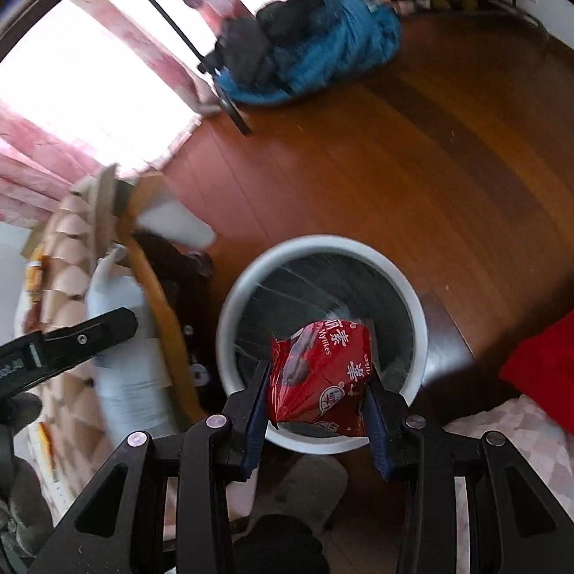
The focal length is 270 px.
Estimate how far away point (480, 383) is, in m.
0.451
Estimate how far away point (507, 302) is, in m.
0.454
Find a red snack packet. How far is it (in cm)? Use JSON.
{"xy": [321, 371], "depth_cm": 9.8}
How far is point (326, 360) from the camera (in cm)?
10.0
